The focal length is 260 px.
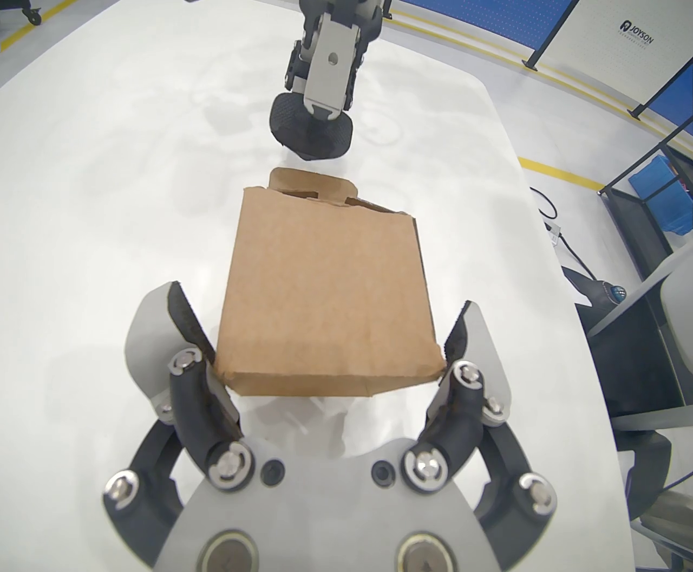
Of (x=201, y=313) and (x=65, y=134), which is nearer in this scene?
(x=201, y=313)

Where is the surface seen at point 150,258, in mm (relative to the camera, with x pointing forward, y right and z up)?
(170, -121, 21)

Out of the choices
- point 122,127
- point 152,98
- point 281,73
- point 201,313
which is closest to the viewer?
point 201,313

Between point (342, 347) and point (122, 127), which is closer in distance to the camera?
point (342, 347)

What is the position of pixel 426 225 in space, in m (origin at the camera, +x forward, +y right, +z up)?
(0.247, 0.092, 0.062)

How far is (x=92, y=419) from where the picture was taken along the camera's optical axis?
125 millimetres

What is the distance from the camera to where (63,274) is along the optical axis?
0.15 metres

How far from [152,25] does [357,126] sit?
0.30 m

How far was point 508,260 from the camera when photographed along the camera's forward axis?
0.25 m

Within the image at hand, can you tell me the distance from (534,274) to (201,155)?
1.102 feet

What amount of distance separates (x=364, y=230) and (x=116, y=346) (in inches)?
5.98

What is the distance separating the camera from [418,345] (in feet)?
0.31

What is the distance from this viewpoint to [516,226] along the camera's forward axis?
28.3cm

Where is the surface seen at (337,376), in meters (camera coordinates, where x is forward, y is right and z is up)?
(0.085, 0.002, -0.028)

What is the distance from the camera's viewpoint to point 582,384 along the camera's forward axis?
8.23 inches

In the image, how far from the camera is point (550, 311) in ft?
0.78

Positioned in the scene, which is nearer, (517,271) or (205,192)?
(205,192)

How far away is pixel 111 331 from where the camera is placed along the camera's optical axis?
14.5 centimetres

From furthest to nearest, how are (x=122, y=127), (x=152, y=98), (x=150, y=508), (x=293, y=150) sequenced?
(x=152, y=98)
(x=122, y=127)
(x=293, y=150)
(x=150, y=508)

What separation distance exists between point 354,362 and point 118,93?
33.6cm

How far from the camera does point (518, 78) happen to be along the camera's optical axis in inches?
83.17

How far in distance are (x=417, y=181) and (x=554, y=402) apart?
0.772 feet

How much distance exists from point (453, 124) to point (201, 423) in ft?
1.44
